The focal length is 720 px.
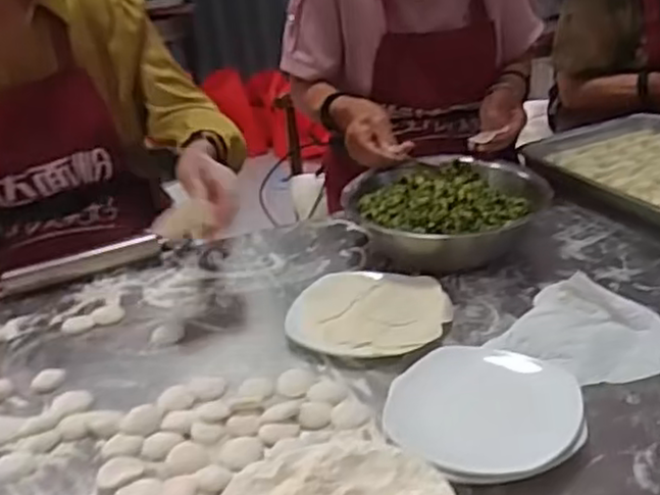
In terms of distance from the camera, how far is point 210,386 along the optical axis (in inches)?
30.32

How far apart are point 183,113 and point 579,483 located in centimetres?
77.1

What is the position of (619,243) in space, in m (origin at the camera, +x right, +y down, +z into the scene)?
(0.416, -0.006, 0.990)

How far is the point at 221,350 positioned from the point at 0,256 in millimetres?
461

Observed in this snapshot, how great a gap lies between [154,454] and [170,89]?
610 mm

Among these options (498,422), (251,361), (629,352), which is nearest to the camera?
(498,422)

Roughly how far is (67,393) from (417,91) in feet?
2.458

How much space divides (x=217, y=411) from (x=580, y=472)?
0.357 m

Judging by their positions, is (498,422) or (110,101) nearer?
(498,422)

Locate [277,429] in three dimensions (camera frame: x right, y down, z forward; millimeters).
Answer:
(-49, 177, 692)

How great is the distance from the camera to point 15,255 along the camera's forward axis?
3.698 feet

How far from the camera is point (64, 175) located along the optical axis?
110.7 centimetres

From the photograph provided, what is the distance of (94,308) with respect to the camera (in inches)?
37.62

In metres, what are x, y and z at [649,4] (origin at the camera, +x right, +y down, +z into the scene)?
(0.686, -0.518, 1.515)

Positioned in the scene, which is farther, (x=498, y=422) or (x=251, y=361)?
(x=251, y=361)

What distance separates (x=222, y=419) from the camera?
0.712 metres

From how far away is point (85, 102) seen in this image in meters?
1.136

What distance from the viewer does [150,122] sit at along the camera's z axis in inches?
45.45

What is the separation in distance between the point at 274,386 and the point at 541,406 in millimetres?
279

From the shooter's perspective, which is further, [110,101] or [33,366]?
[110,101]

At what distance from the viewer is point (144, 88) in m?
1.129

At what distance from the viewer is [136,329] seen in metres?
0.901

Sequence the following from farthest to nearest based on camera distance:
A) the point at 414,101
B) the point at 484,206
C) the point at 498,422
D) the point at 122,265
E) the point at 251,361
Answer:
the point at 414,101, the point at 122,265, the point at 484,206, the point at 251,361, the point at 498,422
